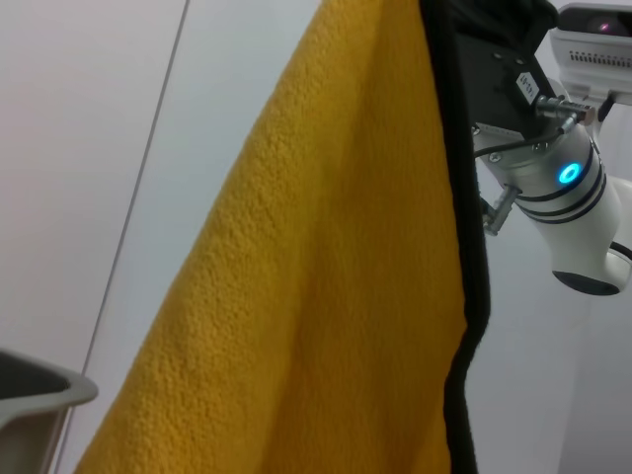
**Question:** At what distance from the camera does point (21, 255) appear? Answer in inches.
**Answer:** From the lens, point (21, 255) is about 17 inches away.

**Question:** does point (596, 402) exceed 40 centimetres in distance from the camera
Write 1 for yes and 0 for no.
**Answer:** 1

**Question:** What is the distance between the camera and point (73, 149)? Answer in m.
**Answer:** Point (73, 149) has a depth from the camera of 0.46 metres.

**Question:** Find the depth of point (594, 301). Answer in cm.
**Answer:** In this image, the depth of point (594, 301) is roughly 76 centimetres.

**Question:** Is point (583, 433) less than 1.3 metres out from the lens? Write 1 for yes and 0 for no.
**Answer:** 1

